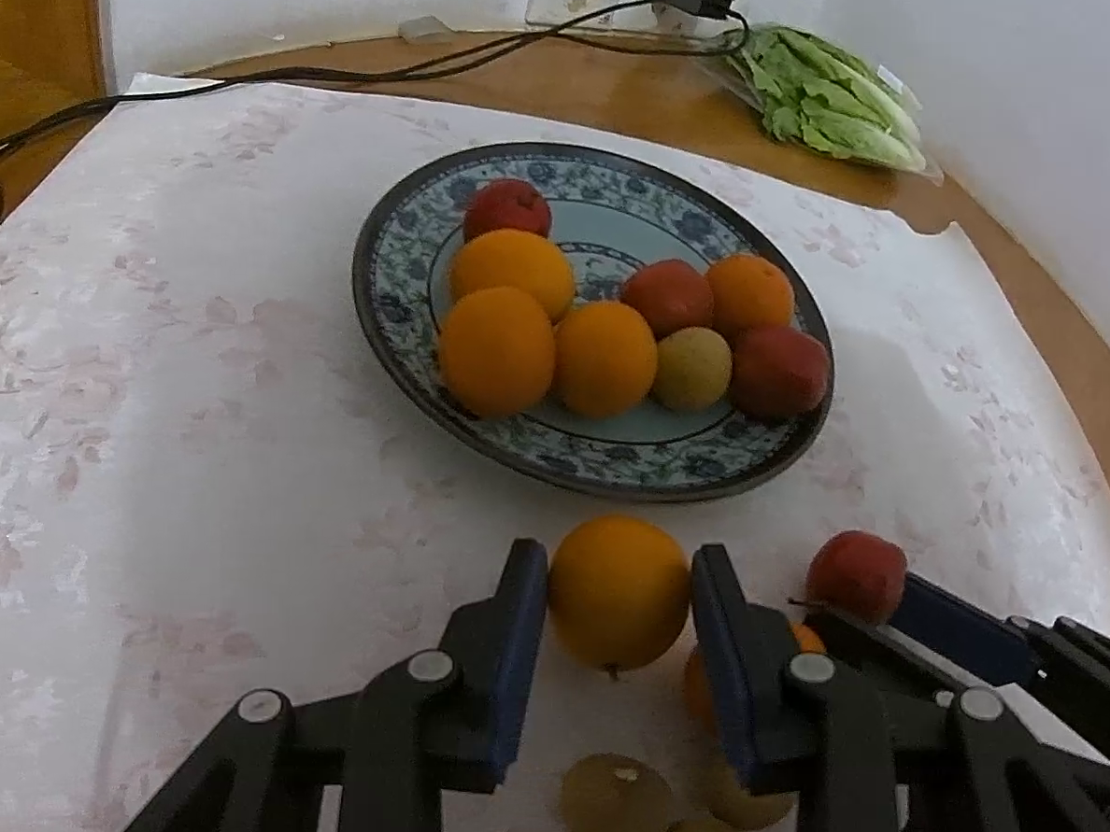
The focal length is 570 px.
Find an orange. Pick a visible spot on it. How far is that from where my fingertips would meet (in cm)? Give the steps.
Where the fingertips would meet: at (613, 559), depth ~ 13.1 cm
Orange: at (494, 335), depth ~ 14.1 cm
Ahead = object depth - fingertip depth = 14.1 - 13.1 = 1.0 cm
Right of the fingertips ~ -3.0 cm
Down from the fingertips ~ -5.4 cm
Distance = sqrt(ahead**2 + right**2 + down**2) = sqrt(1.0**2 + (-3.0)**2 + (-5.4)**2) = 6.3 cm
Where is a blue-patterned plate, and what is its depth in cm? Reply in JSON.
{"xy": [624, 213], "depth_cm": 24.4}
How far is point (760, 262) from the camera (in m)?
0.198
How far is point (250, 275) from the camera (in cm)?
17.0
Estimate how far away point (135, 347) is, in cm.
13.8
